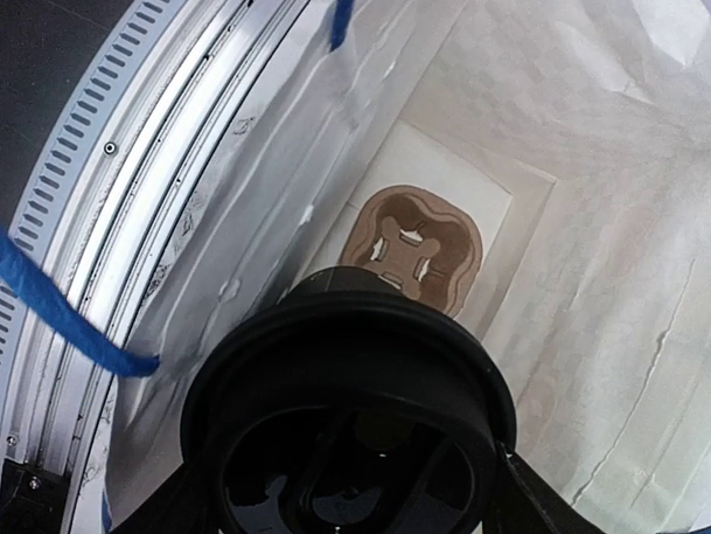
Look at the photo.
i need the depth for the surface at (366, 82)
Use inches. 13.5
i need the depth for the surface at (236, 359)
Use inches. 3.3
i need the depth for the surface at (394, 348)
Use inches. 3.3
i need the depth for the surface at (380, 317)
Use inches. 3.4
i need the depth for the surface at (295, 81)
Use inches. 12.4
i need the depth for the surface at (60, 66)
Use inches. 8.9
